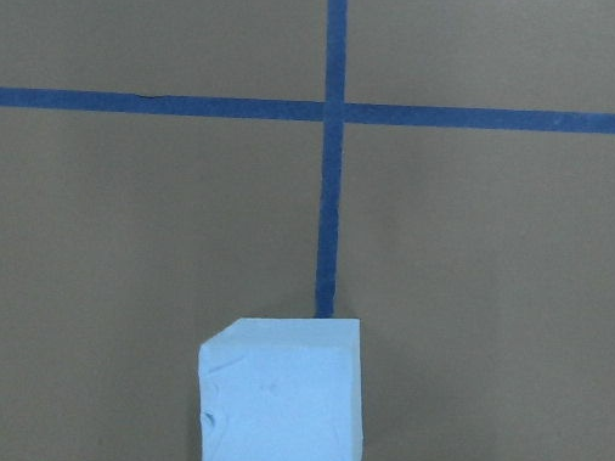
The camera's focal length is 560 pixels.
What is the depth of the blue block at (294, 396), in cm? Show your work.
True size ≈ 6.0 cm
Edge pixels: (201, 396), (360, 396)
Apparent size = 360 - 201 = 159 px
Distance from the camera = focal length × true size / apparent size = 560 × 6.0 / 159 = 21.1 cm
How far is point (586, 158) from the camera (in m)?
0.273
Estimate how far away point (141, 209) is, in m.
0.285
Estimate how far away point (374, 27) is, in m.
0.283
